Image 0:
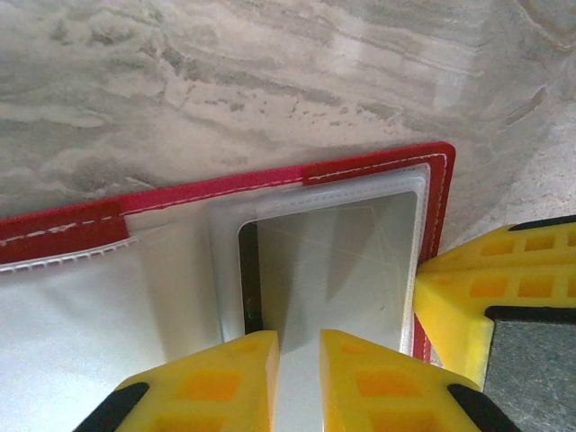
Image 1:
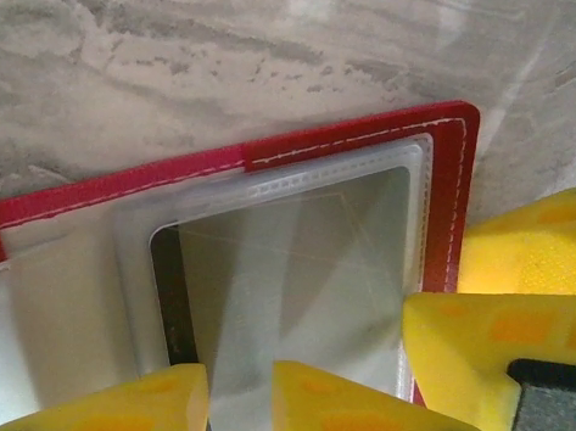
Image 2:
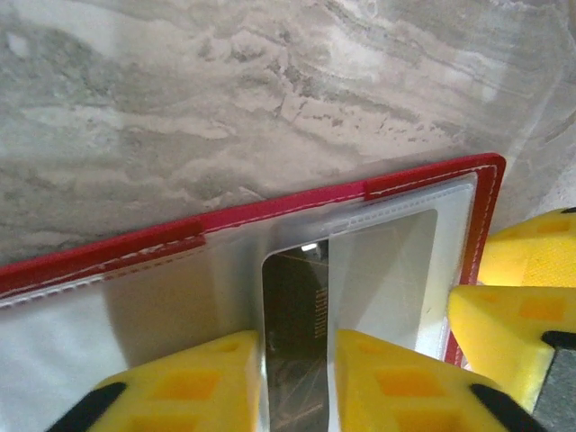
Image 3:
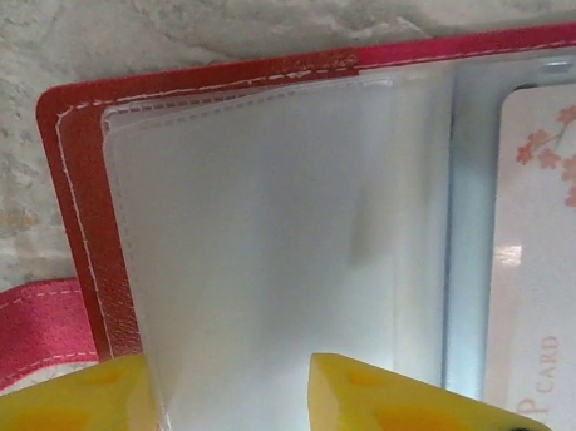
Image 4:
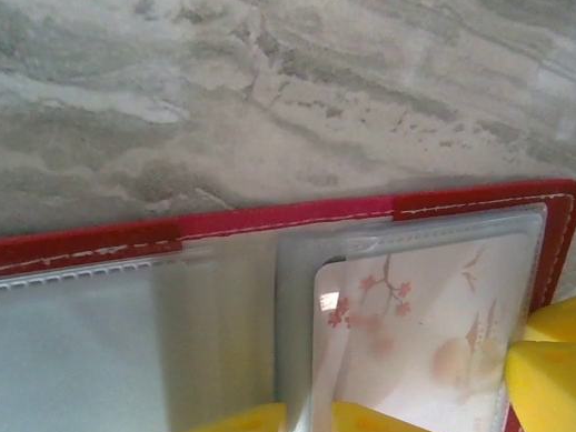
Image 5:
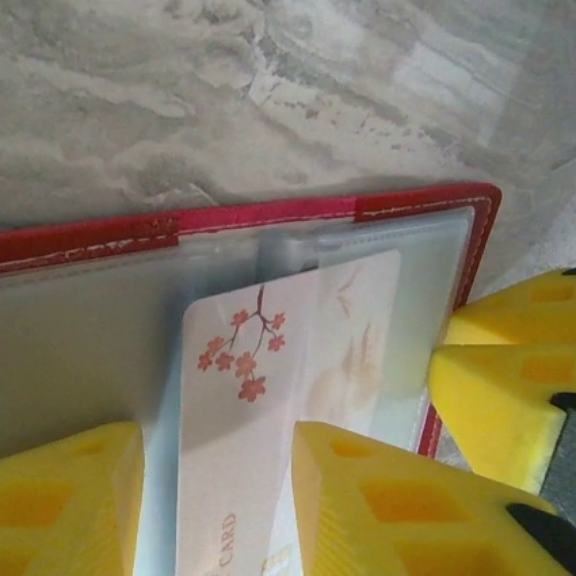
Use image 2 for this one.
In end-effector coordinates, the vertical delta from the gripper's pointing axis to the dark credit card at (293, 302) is 0.017 m up.
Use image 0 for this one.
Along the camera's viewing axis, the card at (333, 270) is 0.097 m out.
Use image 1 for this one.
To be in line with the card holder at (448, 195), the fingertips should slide 0.050 m right.
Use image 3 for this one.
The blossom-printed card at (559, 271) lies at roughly 0.093 m from the camera.
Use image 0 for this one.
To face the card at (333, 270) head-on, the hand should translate 0.010 m right and 0.017 m up.
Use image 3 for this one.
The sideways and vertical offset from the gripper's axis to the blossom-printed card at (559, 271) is 0.062 m right and 0.019 m up.
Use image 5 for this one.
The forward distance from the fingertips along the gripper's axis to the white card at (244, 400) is 0.008 m.
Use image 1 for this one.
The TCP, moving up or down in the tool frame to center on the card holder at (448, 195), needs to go 0.026 m up.
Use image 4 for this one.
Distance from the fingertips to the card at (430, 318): 0.035 m.
